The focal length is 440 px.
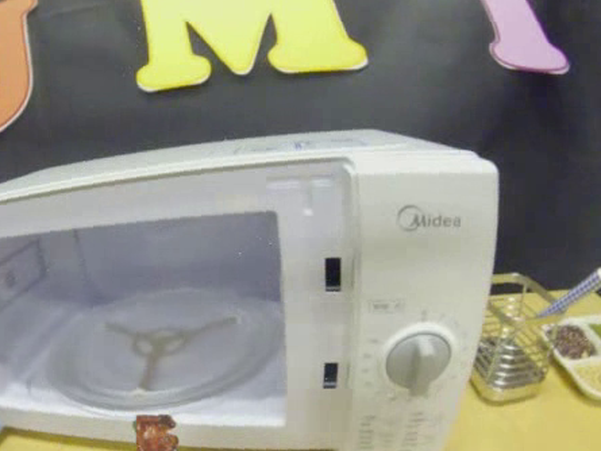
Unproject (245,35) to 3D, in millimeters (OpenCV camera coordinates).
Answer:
(-56, -331, 610)

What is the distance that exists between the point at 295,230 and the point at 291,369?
112mm

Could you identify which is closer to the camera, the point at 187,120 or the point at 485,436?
the point at 485,436

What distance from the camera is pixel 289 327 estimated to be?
0.28 metres

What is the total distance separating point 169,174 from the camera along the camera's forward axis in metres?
0.24

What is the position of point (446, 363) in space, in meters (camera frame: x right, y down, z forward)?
(0.094, 0.087, 0.243)

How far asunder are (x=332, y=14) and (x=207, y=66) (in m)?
0.22

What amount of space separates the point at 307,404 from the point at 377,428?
0.06 metres

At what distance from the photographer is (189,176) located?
9.62 inches

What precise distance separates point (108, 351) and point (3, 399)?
0.418ft

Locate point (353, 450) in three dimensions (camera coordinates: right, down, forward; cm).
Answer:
(4.8, 16.8, 26.3)

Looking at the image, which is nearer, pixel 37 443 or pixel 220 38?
pixel 37 443

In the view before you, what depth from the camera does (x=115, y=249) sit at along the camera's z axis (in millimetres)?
546

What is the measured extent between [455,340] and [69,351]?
1.243ft

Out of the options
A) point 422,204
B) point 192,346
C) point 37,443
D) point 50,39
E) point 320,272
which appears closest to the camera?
point 422,204

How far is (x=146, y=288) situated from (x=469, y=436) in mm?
449

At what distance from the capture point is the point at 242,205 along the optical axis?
0.25 meters

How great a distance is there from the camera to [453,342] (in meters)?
0.24

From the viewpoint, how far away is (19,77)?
1.863ft

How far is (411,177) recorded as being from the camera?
22.1 cm

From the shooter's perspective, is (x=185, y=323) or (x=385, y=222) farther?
(x=185, y=323)

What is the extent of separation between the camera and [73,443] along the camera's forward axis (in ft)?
0.99

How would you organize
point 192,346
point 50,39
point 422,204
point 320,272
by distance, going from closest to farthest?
1. point 422,204
2. point 320,272
3. point 192,346
4. point 50,39
